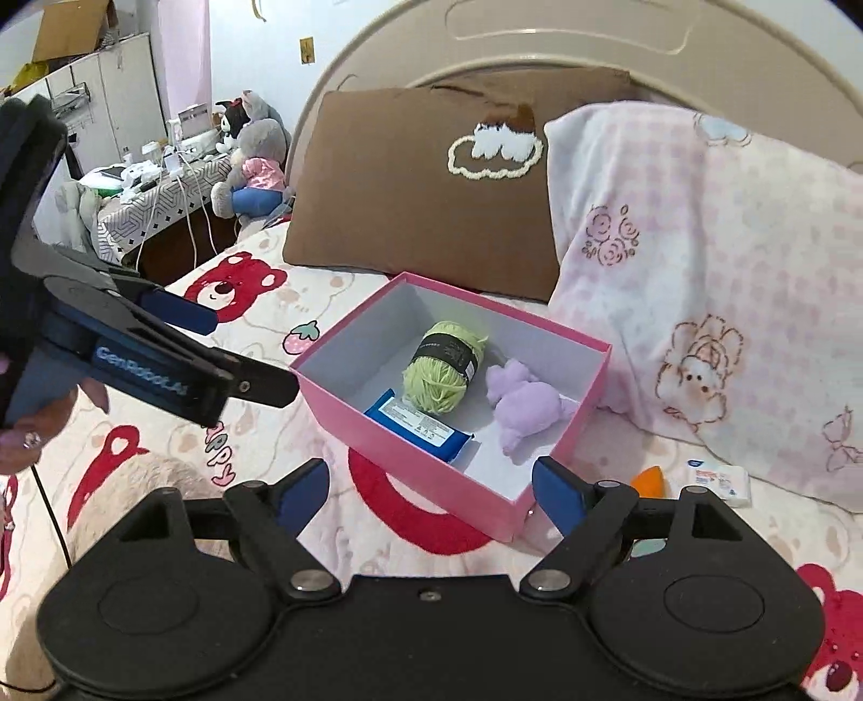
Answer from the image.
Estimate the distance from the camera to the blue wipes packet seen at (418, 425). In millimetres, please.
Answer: In camera coordinates, the blue wipes packet seen at (418, 425) has a depth of 444mm.
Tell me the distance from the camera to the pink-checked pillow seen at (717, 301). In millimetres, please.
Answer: The depth at the pink-checked pillow seen at (717, 301) is 337mm.
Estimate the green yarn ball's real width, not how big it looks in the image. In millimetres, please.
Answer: The width of the green yarn ball is 72mm.
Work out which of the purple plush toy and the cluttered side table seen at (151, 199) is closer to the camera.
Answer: In the depth comparison of the purple plush toy and the cluttered side table, the closer one is the purple plush toy.
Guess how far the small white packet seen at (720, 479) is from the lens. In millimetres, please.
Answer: The camera's distance to the small white packet seen at (720, 479) comes out to 334mm.
